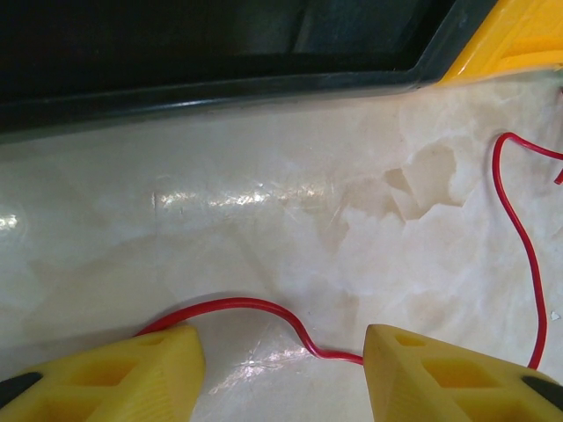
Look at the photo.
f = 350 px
Using depth, how far is the counter located at column 264, row 202 from pixel column 475, row 96?
(A) 108 millimetres
(B) 65 millimetres
A

Using depth, how far is pixel column 286, row 208 from pixel column 24, row 183?
(A) 117 millimetres
(B) 209 millimetres
(C) 36 millimetres
(D) 65 millimetres
D

Using depth, how far is pixel column 442, row 213 from pixel column 493, row 175?
(A) 20 millimetres
(B) 37 millimetres
B

Using depth, how far is pixel column 18, row 33 from pixel column 166, row 333?
(A) 72 millimetres
(B) 211 millimetres
(C) 362 millimetres
(D) 123 millimetres
A

For this image, determine the depth of pixel column 18, row 33.
(A) 36 millimetres
(B) 19 millimetres
(C) 70 millimetres
(D) 10 millimetres
C

